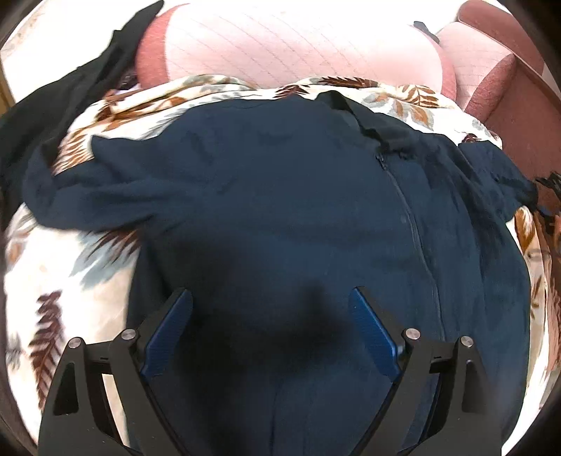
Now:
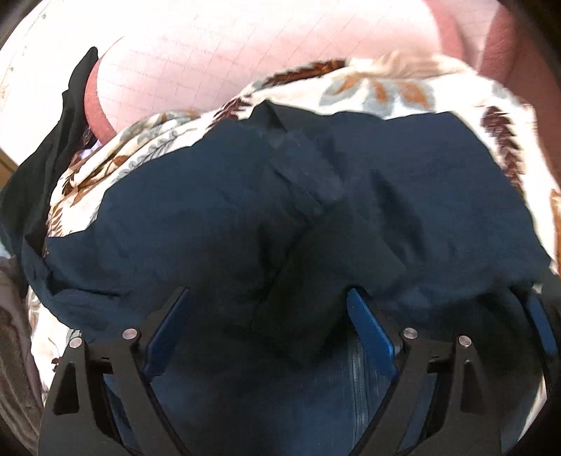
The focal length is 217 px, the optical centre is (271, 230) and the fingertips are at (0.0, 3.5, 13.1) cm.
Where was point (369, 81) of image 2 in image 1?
[393, 100]
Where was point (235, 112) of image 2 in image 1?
[297, 93]
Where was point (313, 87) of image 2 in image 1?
[356, 94]
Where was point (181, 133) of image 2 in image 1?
[246, 95]
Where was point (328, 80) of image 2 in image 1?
[366, 92]
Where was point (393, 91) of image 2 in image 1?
[408, 110]
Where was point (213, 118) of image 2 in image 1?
[275, 93]
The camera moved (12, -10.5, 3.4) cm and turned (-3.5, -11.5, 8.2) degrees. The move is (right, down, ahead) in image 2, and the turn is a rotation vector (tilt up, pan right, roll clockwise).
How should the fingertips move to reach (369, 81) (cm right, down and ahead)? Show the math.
Same point in image 1: (393, 100)
Lens distortion: too large to triangulate
Estimated depth ≈ 20.8 cm
Right of the camera ≈ 12.5 cm
Down from the camera ≈ -19.1 cm
Offset = (right, down, depth) - fingertips = (12.5, -19.1, 20.8) - (0.0, 3.5, 13.1) = (12.5, -22.6, 7.7) cm
Would the fingertips close on that exact spot? no
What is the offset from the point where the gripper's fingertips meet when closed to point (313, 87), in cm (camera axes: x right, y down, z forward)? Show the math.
Same point in image 1: (356, 94)
Lens distortion: too large to triangulate
Estimated depth ≈ 23.2 cm
Right of the camera ≈ 5.4 cm
Down from the camera ≈ -18.5 cm
Offset = (right, down, depth) - fingertips = (5.4, -18.5, 23.2) - (0.0, 3.5, 13.1) = (5.4, -22.0, 10.1) cm
Would the fingertips close on that exact spot? no
